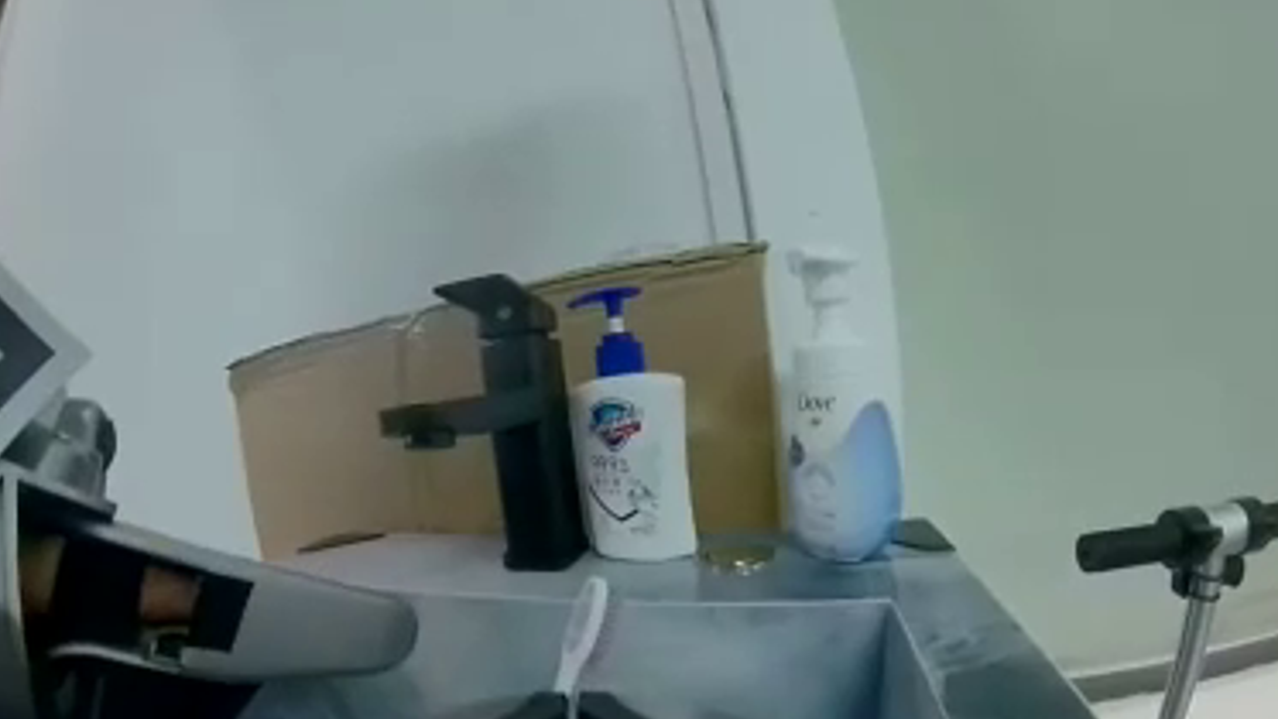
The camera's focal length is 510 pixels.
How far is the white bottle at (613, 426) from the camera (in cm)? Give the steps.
Actual size ≈ 6.8 cm
Endpoints: (573, 430), (682, 420)
Apparent size = sqrt((682 - 573)^2 + (430 - 420)^2) = 109 px
Depth = focal length * actual size / apparent size = 510 * 6.8 / 109 = 31.8 cm
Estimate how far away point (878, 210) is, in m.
0.319
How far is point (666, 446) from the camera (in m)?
0.300
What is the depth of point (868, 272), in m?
0.327
